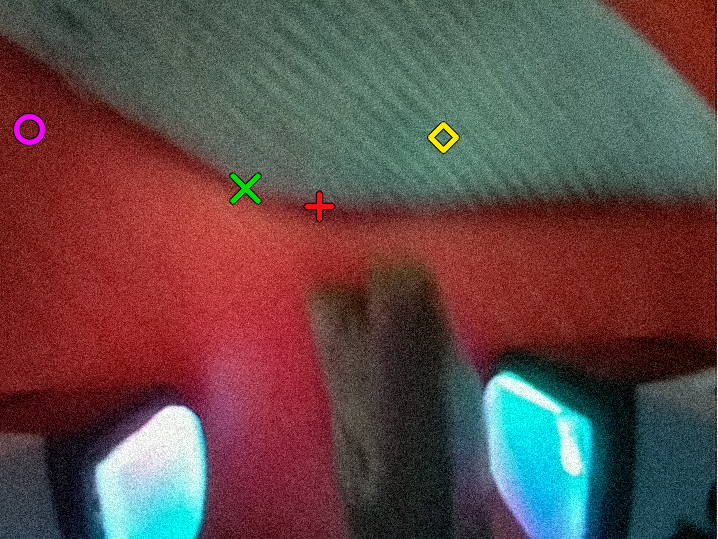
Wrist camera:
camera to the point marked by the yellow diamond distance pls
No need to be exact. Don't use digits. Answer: Sixty millimetres.
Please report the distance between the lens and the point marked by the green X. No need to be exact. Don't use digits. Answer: Sixty-seven millimetres.
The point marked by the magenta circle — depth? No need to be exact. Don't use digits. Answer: Sixty-three millimetres.
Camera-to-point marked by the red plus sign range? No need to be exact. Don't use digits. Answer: Sixty-seven millimetres.
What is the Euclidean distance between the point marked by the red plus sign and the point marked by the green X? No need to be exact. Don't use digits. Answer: Fourteen millimetres.
